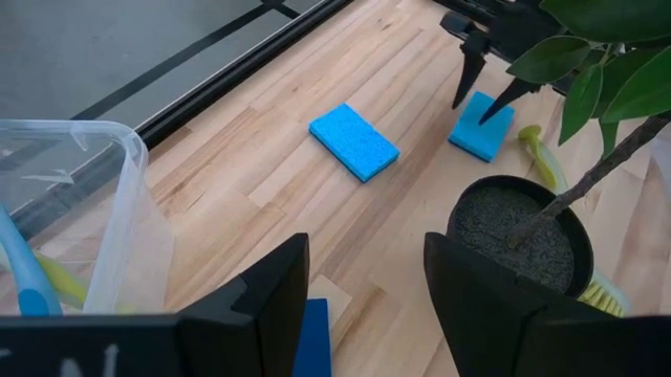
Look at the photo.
lateral correction for the blue brush at pixel (38, 302) = left
fingertips → the blue sponge at pixel (346, 134) (m) = 0.329
the blue brush at pixel (38, 302) vert. offset from the gripper's centerline, wrist cam (m) = 0.100 down
fingertips to the blue brush at pixel (38, 302) along approach axis (m) = 0.100
